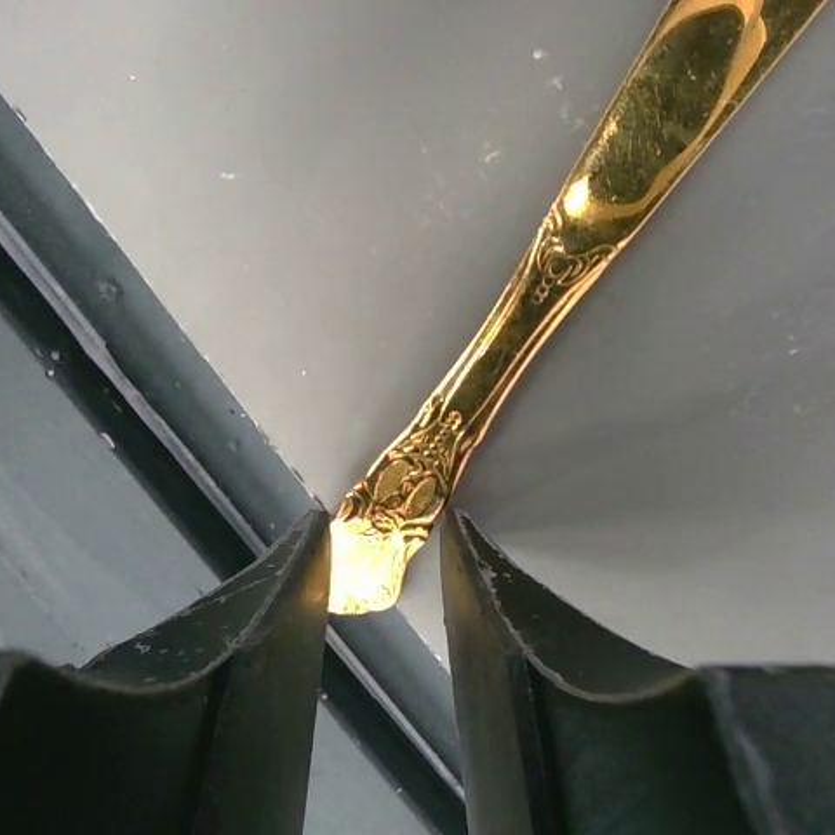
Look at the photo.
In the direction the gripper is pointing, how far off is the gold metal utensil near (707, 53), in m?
0.022 m

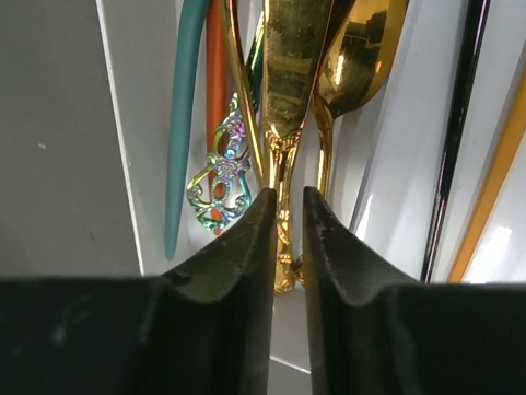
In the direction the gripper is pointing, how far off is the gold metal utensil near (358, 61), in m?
0.013 m

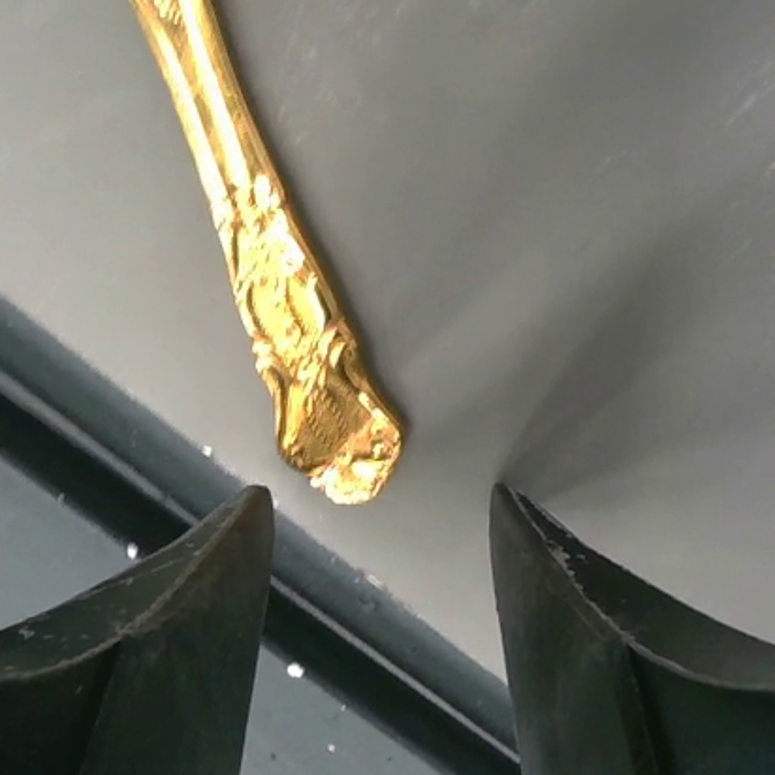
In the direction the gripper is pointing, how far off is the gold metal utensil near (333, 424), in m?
0.007 m

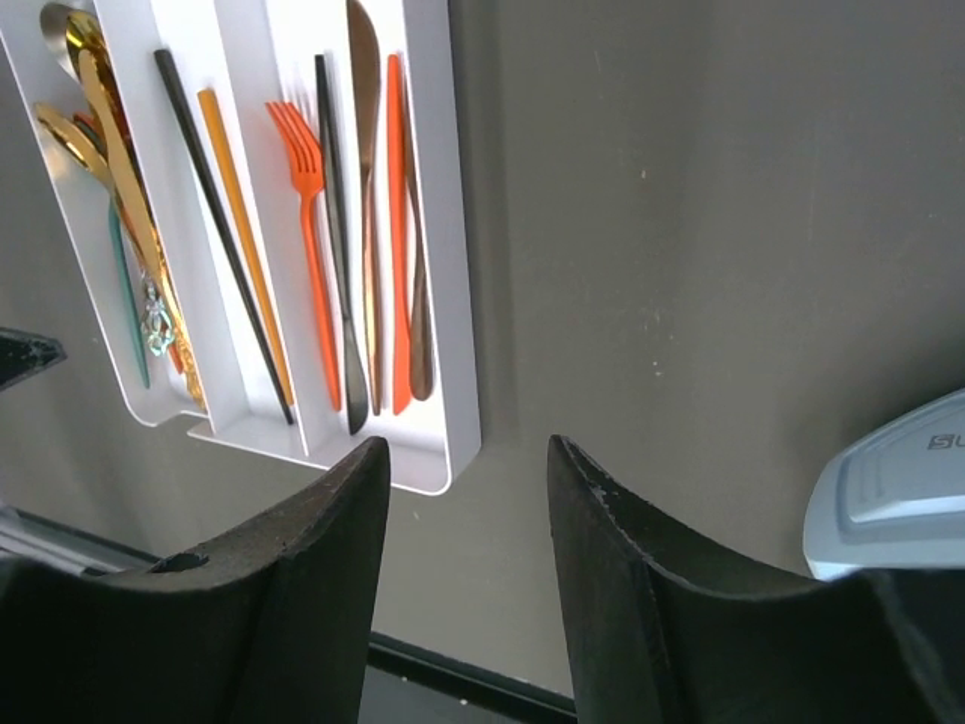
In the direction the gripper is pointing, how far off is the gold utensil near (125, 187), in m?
0.226 m

